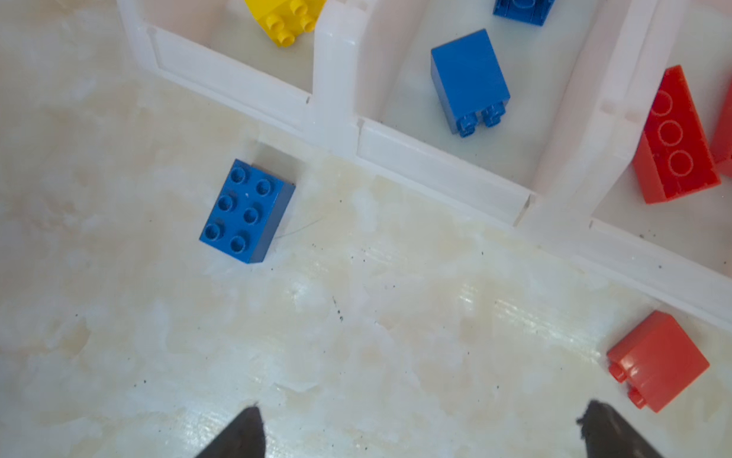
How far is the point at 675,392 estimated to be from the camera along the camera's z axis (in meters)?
0.19

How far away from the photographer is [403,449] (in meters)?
0.23

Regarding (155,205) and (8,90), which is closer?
(155,205)

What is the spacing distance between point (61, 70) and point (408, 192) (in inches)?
9.42

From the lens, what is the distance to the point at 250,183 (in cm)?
23.7

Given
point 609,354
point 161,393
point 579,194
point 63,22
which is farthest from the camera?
point 63,22

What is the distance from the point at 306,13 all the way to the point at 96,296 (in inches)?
8.08

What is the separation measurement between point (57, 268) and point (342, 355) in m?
0.18

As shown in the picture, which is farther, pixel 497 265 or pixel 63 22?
pixel 63 22

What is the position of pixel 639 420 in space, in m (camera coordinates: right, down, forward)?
(0.155, 0.101, 0.210)

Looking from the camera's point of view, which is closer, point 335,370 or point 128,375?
point 335,370

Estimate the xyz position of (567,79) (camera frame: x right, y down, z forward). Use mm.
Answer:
(122, -85, 220)

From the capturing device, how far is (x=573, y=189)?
16.3 centimetres

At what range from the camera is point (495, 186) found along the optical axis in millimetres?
186

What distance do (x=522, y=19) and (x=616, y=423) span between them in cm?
21.7

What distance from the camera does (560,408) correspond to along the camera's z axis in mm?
219

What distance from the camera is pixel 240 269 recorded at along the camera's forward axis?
10.11 inches

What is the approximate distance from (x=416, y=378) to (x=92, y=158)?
240 mm

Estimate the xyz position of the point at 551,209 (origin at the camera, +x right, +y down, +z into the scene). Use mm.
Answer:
(88, -9, 175)

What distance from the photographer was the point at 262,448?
10.4 centimetres

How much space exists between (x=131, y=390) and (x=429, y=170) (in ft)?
0.71

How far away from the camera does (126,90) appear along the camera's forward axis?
0.905 feet

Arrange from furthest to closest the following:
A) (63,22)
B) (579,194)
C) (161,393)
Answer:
(63,22) > (161,393) > (579,194)
